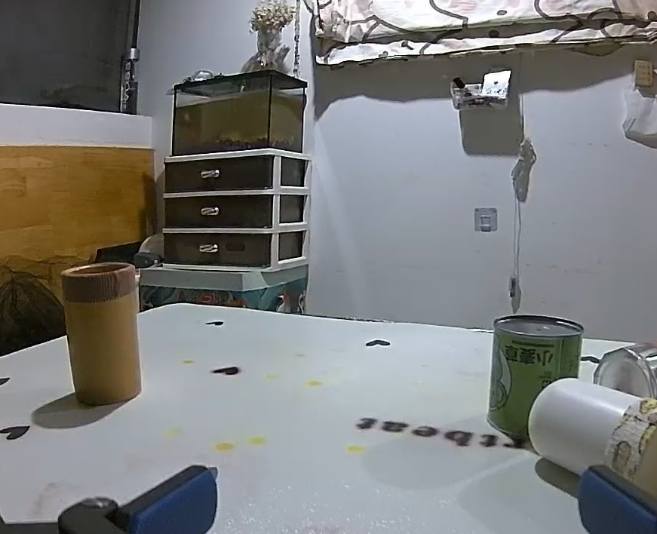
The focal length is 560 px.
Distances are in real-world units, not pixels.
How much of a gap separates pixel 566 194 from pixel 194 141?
92.5 cm

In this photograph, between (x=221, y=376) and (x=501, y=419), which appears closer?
(x=501, y=419)

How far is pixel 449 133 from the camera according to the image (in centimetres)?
131.0

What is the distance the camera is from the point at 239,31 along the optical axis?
1.52m

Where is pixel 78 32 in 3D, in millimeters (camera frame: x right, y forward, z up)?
(-758, 1459, 709)

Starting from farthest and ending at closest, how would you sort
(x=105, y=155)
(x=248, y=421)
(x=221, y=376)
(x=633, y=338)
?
(x=105, y=155) → (x=633, y=338) → (x=221, y=376) → (x=248, y=421)

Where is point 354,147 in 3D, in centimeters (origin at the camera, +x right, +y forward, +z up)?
(6.1, 142.2, 30.8)

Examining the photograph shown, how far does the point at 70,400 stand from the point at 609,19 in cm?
126.8

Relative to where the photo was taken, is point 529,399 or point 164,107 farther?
point 164,107

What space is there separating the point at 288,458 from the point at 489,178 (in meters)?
1.05

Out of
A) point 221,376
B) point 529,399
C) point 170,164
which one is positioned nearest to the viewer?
point 529,399

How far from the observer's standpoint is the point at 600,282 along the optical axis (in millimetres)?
1191

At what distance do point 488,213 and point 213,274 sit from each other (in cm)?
65.8

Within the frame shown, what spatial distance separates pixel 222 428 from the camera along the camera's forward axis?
16.92 inches

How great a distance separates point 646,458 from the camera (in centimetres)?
26.4

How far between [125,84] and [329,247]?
86.6 centimetres

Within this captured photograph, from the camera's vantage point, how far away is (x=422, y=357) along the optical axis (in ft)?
2.02

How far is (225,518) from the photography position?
0.30 metres

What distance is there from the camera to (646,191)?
1.12m

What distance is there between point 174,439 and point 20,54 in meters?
1.33

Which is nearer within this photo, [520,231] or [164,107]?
[520,231]

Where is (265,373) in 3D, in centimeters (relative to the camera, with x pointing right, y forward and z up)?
(-6.7, 57.3, -10.9)

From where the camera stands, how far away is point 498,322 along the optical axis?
0.43 m
